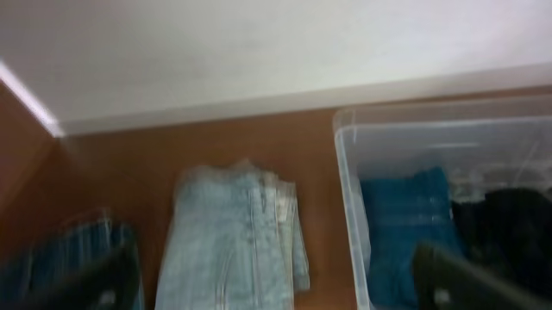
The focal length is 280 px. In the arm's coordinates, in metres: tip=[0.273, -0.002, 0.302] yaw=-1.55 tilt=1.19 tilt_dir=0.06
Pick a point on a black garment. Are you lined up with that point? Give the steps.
Black garment: at (504, 223)
Going straight down, the gripper lands: below the image
Error right in the image ≈ 0.278 m
Error up in the image ≈ 0.143 m
Image right, in the arm's axes = (cos(yaw), sin(yaw)) = (cos(-1.55), sin(-1.55)) = (0.021, -1.000)
Image up, in the arm's axes = (-sin(yaw), cos(yaw)) = (1.000, 0.021)
Move = error right × image right + error up × image up = 0.278 × (0.021, -1.000) + 0.143 × (1.000, 0.021) = (0.149, -0.275) m
New position = tip + move = (0.273, -0.002) + (0.149, -0.275) = (0.422, -0.277) m
Length of the move = √(0.149² + (-0.275)²) = 0.313 m
Lined up (within 0.02 m)? 0.313 ≥ 0.02, so no
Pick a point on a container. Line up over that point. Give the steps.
Container: at (484, 138)
Going straight down, the gripper lands: below the image
Error right in the image ≈ 0.282 m
Error up in the image ≈ 0.254 m
Image right, in the arm's axes = (cos(yaw), sin(yaw)) = (cos(-1.55), sin(-1.55)) = (0.021, -1.000)
Image up, in the arm's axes = (-sin(yaw), cos(yaw)) = (1.000, 0.021)
Move = error right × image right + error up × image up = 0.282 × (0.021, -1.000) + 0.254 × (1.000, 0.021) = (0.260, -0.277) m
New position = tip + move = (0.273, -0.002) + (0.260, -0.277) = (0.533, -0.279) m
Length of the move = √(0.260² + (-0.277)²) = 0.380 m
Already lined up (within 0.02 m)? 0.380 ≥ 0.02, so no
